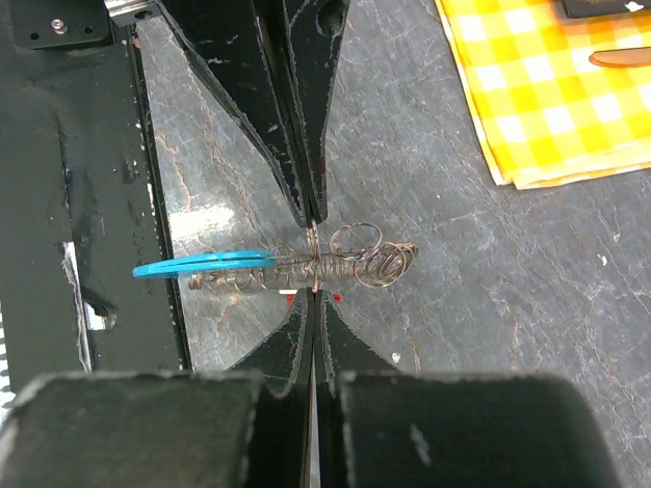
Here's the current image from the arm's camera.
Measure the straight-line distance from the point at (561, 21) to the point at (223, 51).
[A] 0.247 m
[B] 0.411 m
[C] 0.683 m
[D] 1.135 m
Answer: [B] 0.411 m
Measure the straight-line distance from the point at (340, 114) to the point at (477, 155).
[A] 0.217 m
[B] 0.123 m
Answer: [B] 0.123 m
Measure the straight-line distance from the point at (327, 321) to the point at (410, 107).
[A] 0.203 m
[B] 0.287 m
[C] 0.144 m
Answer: [B] 0.287 m
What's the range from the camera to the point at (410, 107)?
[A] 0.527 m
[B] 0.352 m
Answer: [B] 0.352 m
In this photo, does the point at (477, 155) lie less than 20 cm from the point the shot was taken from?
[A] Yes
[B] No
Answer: [B] No
